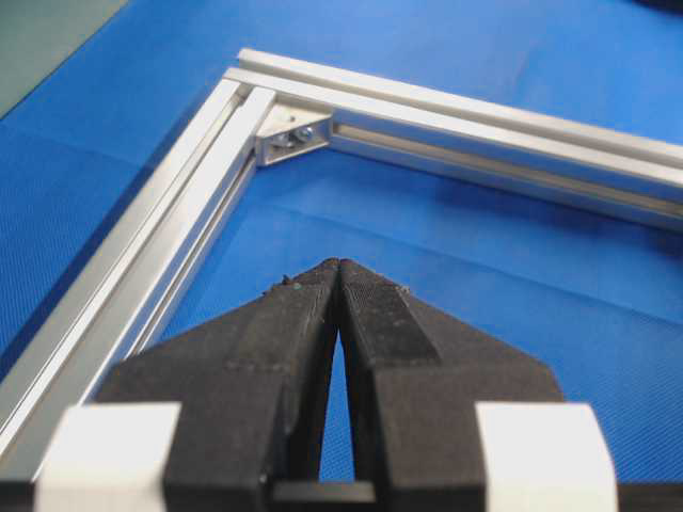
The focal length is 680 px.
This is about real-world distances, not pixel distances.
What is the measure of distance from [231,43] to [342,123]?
110mm

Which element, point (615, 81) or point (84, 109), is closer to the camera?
point (84, 109)

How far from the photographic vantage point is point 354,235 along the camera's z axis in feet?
0.99

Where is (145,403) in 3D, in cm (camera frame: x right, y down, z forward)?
(-1.8, 1.5, 6.7)

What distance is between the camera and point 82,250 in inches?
11.25

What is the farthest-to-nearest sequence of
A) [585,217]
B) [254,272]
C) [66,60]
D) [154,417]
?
[66,60]
[585,217]
[254,272]
[154,417]

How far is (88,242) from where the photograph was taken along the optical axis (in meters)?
0.29

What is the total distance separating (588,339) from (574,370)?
0.057ft

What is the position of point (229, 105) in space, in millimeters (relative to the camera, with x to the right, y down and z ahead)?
(-47, -70, 324)

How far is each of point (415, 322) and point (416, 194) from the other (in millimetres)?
232

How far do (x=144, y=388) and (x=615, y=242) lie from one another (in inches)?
11.10

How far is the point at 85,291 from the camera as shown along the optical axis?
0.24 m

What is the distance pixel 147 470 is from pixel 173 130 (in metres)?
0.30

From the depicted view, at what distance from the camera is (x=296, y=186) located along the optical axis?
0.32 meters

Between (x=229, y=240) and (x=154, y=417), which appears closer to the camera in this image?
(x=154, y=417)

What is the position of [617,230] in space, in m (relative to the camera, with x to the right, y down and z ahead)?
(0.133, -0.010, 0.313)

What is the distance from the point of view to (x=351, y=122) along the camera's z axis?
1.060 ft

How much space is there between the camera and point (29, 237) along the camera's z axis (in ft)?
0.95

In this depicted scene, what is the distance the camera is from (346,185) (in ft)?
1.05

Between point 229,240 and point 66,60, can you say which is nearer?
point 229,240

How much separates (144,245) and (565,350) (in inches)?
6.66

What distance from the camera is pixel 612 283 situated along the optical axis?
0.29m

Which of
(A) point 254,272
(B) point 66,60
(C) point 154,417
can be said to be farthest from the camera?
(B) point 66,60
